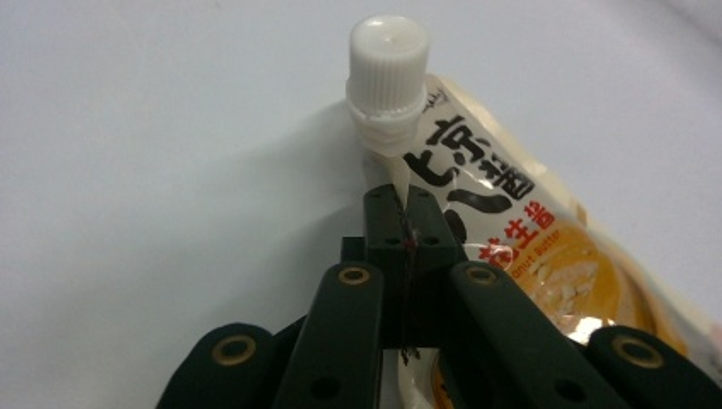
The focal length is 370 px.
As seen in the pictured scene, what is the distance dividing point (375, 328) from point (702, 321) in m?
0.103

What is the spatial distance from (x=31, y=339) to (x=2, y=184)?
5.4cm

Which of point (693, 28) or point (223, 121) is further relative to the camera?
point (693, 28)

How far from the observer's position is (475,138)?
9.9 centimetres

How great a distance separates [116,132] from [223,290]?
0.073 metres

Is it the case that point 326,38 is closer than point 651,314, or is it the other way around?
point 651,314

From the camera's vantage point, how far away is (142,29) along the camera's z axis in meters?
0.157

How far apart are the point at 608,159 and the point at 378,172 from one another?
9.6 cm

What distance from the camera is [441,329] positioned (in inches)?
3.01

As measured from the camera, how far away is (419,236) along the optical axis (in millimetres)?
79

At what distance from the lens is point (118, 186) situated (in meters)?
0.122

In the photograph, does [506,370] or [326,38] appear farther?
[326,38]

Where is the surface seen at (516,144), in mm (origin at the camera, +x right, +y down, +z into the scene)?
(60, -23, 142)

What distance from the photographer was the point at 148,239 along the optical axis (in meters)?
0.114

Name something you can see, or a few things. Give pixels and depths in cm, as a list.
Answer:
- flat orange-and-white spouted food pouch [511, 247]: 8.6 cm

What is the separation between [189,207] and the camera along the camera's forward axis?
0.395ft

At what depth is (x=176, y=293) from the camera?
0.107 metres

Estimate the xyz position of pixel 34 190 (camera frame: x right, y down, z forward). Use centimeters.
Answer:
(-10.6, -0.5, 11.9)
